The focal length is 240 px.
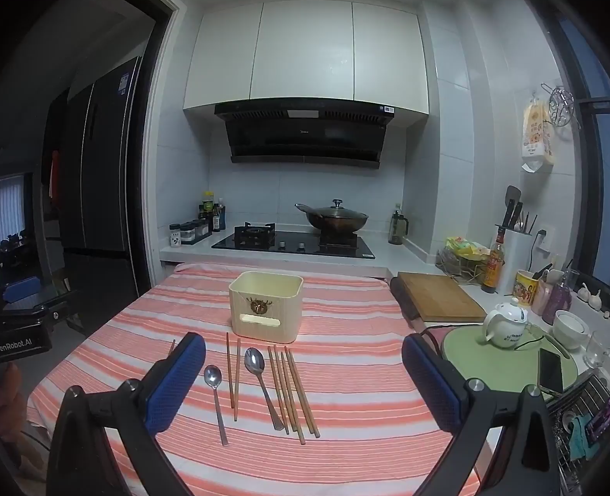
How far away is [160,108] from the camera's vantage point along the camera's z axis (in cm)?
80.0

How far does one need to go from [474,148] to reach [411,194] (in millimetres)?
478

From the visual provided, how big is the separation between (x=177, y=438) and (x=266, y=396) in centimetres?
17.9

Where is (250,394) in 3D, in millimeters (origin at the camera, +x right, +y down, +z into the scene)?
(-99, 262, 363)

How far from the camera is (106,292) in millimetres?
1005

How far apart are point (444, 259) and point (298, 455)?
906 mm

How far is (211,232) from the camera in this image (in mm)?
1354

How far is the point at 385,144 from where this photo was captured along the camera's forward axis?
1330 mm

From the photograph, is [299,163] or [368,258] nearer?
[368,258]

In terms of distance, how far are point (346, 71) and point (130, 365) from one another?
1.357 meters

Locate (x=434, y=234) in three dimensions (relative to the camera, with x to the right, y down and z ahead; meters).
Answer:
(0.578, -0.067, 0.956)

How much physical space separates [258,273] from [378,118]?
944 mm

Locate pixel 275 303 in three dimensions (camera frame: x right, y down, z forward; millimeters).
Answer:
(-62, 117, 493)

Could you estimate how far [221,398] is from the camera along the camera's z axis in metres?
0.341

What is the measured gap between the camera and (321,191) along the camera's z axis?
1.436m

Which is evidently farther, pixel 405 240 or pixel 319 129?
pixel 405 240

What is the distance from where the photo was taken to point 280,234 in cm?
135.0

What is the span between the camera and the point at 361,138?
117.5cm

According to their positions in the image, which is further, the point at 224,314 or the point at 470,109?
the point at 470,109

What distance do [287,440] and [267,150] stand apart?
1334 mm

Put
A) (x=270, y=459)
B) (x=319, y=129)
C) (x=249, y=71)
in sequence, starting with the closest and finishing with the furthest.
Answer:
1. (x=270, y=459)
2. (x=249, y=71)
3. (x=319, y=129)

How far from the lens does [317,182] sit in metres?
1.424

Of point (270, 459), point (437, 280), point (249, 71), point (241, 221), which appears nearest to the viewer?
point (270, 459)
